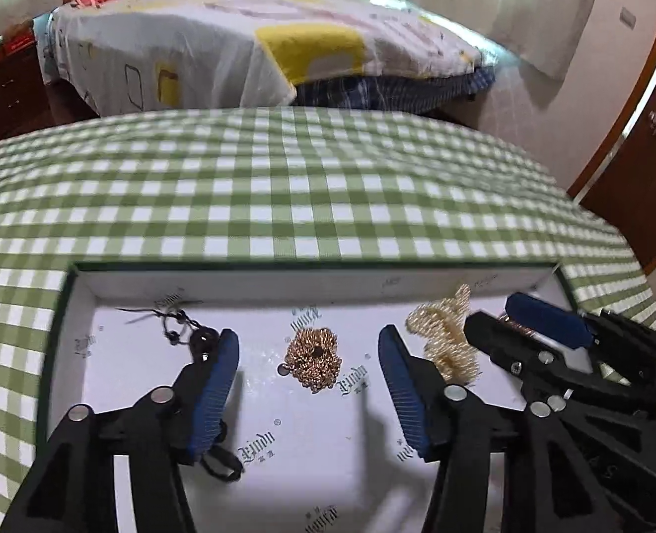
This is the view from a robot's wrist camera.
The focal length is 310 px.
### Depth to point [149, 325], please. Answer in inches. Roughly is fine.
6 in from the camera.

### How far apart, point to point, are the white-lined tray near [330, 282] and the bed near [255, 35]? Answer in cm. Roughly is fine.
Straight line: 33 cm.

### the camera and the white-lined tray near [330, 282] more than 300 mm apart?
no

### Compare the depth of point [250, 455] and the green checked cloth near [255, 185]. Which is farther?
The green checked cloth near [255, 185], it's more distant.

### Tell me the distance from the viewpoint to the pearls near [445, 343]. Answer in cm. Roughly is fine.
About 16 cm from the camera.

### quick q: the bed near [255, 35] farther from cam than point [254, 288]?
yes

